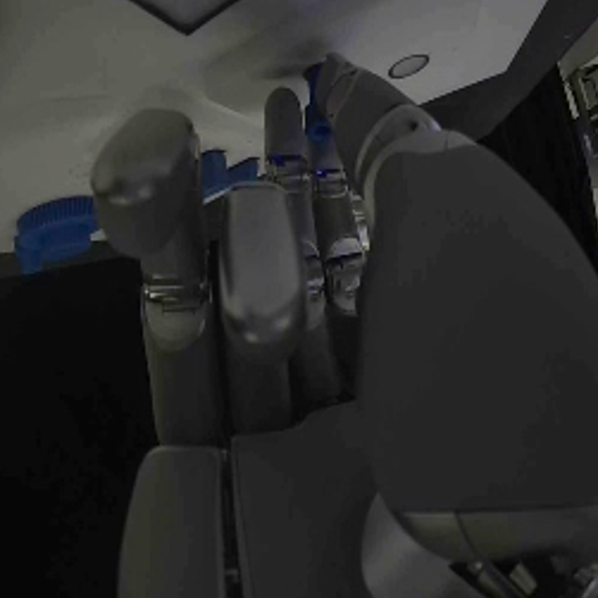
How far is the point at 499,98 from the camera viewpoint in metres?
0.28

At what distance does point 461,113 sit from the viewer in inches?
11.32

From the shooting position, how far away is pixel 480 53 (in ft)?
0.48

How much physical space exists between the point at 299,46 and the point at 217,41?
29 mm

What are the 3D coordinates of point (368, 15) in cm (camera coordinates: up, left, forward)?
(7.5, -1.9, 8.6)

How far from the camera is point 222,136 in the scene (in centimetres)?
15.9

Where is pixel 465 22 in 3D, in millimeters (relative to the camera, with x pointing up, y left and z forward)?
(92, -66, 98)

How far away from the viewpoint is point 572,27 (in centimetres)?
12.9

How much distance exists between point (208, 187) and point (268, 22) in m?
0.09

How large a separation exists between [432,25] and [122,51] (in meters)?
0.11

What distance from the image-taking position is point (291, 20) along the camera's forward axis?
0.295 feet

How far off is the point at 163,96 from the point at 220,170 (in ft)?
0.19

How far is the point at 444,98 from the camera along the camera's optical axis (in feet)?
0.75

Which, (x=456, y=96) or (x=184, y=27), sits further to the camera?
(x=456, y=96)

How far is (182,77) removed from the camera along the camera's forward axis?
106mm

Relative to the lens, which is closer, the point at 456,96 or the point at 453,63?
the point at 453,63

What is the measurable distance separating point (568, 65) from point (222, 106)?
164.7 centimetres

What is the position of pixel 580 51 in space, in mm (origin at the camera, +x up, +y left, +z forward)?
(820, -1169, 800)

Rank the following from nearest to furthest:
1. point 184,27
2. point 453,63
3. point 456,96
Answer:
point 184,27
point 453,63
point 456,96

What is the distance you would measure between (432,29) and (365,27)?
0.111ft

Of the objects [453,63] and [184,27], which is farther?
[453,63]

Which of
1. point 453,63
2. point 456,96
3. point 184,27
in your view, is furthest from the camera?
point 456,96

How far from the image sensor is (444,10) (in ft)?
0.29
